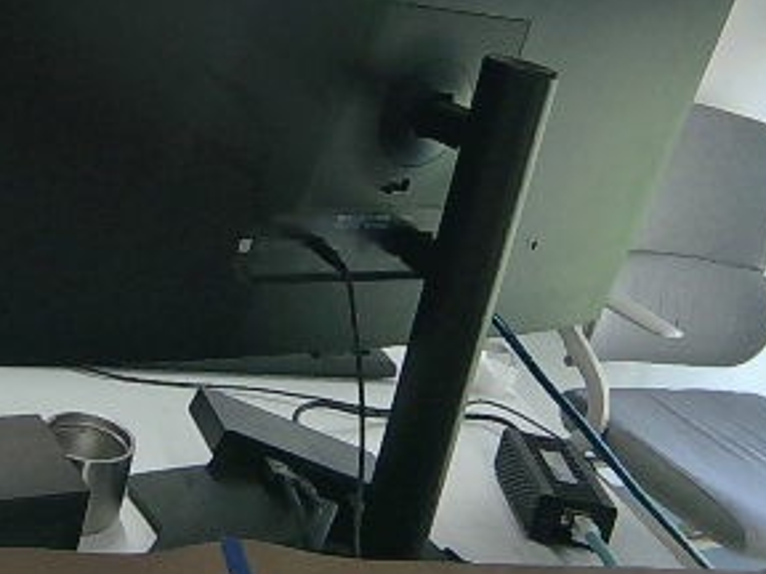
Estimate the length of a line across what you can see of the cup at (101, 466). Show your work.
Real size: about 6.5 cm
Edge pixels: (85, 414), (118, 518)
Apparent size = sqrt((118 - 85)^2 + (518 - 414)^2) = 109 px
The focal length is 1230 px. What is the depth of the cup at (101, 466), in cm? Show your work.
Depth = focal length * real size / apparent size = 1230 * 6.5 / 109 = 73.3 cm
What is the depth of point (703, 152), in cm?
195.0
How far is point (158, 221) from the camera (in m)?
0.630
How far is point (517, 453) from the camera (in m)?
0.877
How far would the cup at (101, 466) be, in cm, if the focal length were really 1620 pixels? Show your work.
Depth = focal length * real size / apparent size = 1620 * 6.5 / 109 = 96.6 cm
